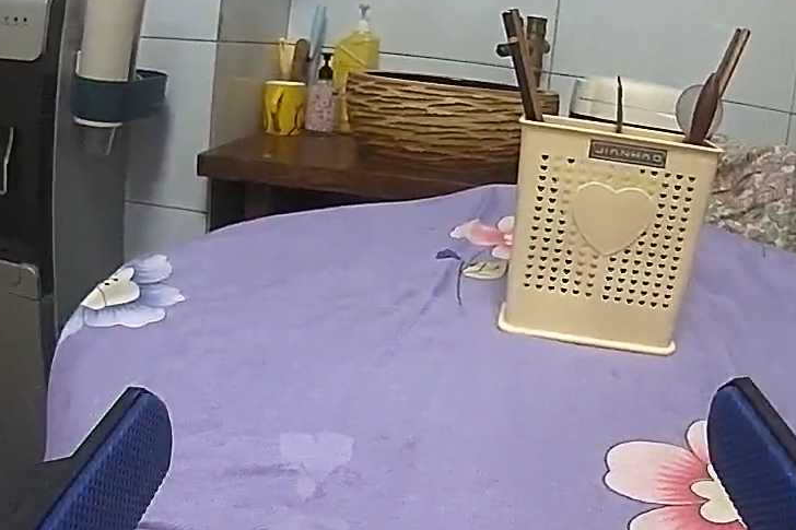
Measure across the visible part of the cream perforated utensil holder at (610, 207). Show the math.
Physical span ≈ 12.9 cm
Edges: (515, 220), (696, 250)
Apparent span = sqrt((696 - 515)^2 + (250 - 220)^2) = 183 px
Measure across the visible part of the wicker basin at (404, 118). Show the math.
Physical span ≈ 14.1 cm
Edges: (428, 164), (436, 76)
Apparent span = sqrt((436 - 428)^2 + (164 - 76)^2) = 88 px
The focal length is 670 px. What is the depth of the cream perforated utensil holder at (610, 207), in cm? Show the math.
Distance from the camera = focal length * physical span / apparent span = 670 * 12.9 / 183 = 47.2 cm
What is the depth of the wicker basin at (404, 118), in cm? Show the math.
Distance from the camera = focal length * physical span / apparent span = 670 * 14.1 / 88 = 107.4 cm
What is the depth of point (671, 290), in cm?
45.1
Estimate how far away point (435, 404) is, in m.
0.367
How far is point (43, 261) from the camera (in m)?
0.880
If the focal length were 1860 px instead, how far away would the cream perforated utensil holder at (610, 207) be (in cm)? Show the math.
Distance from the camera = focal length * physical span / apparent span = 1860 * 12.9 / 183 = 131.1 cm
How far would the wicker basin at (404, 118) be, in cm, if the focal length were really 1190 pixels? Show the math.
Distance from the camera = focal length * physical span / apparent span = 1190 * 14.1 / 88 = 190.7 cm
